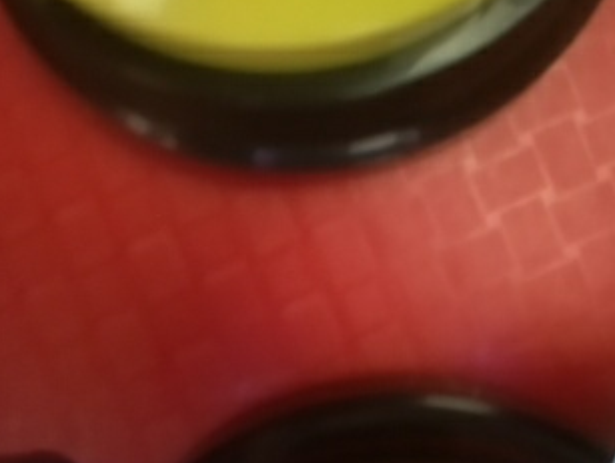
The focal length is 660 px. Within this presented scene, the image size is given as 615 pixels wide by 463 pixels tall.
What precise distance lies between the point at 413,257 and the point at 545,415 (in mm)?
27

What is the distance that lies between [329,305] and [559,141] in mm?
36

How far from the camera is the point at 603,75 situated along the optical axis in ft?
0.267

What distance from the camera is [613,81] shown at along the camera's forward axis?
0.081 m

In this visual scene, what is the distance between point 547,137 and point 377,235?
0.025 m

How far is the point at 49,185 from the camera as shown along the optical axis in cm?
8.7

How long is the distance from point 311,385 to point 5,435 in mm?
42

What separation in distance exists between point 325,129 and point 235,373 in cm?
3.4

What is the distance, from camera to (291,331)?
0.085 metres

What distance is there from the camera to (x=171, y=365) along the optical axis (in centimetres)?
8.7

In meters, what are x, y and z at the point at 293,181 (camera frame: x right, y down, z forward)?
(-0.002, -0.006, 0.084)

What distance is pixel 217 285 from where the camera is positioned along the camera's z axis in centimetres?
8.5

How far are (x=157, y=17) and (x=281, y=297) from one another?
0.129 ft

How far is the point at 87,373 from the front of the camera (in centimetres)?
8.7

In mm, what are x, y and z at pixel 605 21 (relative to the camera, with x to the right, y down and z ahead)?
(38, -27, 81)

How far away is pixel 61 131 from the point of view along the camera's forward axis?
87 mm

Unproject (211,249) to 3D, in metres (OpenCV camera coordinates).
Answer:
(-0.012, 0.002, 0.085)

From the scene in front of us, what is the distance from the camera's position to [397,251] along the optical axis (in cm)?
8.4
